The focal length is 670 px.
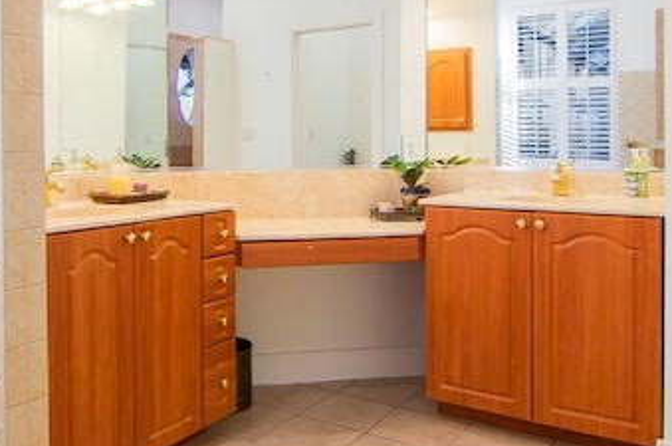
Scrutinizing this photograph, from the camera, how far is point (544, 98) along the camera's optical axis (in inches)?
129

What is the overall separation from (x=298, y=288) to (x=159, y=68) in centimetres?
127

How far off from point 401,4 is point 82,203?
6.12 feet

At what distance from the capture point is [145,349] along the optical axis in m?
2.24

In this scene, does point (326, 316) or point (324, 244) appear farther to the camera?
point (326, 316)

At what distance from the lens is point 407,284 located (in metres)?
3.55

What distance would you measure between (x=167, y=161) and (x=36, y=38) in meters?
1.35

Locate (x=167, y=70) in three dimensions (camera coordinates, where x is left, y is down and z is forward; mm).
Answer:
(790, -715, 3019)

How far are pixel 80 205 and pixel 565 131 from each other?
2190 millimetres

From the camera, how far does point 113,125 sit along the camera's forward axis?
2.83 meters

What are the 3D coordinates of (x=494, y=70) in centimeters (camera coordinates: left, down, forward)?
(-76, -75, 335)

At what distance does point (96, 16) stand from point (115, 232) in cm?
119

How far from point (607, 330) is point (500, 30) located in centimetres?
149

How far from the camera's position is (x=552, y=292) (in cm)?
272

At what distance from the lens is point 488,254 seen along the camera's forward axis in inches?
111

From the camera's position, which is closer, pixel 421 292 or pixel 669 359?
pixel 669 359

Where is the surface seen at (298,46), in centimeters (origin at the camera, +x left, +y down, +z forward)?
(19, -90, 335)

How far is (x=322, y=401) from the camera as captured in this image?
3.22 m

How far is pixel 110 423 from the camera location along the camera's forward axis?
6.94 ft

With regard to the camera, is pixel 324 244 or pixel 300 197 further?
pixel 300 197

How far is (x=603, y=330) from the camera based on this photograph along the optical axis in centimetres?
265
